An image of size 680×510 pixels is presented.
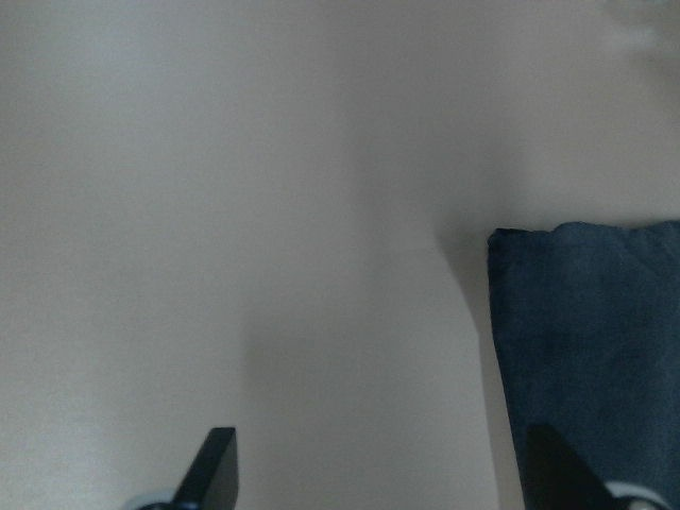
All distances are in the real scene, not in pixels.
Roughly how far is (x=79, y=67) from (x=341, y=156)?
157 mm

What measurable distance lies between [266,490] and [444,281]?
14.6cm

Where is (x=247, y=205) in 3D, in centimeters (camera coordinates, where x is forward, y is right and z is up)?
(27.6, -5.2, 2.9)

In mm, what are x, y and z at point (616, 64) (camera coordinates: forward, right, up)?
(350, 196, 138)

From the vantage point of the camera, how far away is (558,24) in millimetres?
347

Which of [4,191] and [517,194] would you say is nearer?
[4,191]

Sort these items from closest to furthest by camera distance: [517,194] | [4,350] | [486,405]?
[4,350] < [486,405] < [517,194]

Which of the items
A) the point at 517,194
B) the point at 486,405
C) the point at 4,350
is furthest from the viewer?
the point at 517,194

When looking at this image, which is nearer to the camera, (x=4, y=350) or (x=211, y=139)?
(x=4, y=350)

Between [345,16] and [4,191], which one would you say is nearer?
[4,191]

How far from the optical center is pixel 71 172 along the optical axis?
10.34 inches

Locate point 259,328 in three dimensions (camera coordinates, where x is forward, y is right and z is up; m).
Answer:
(0.259, -0.042, -0.037)

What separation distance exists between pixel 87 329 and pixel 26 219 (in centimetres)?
6.6

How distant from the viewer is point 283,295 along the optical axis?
0.871 feet

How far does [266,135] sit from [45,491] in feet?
0.69

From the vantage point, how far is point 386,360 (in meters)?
0.27

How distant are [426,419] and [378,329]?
0.174ft

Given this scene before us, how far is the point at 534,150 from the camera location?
32.1cm

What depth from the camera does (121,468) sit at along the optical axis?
0.755 feet

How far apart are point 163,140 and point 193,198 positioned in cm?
3.8

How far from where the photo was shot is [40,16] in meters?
0.28

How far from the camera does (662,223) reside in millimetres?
318

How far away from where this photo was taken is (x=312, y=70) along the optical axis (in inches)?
12.05
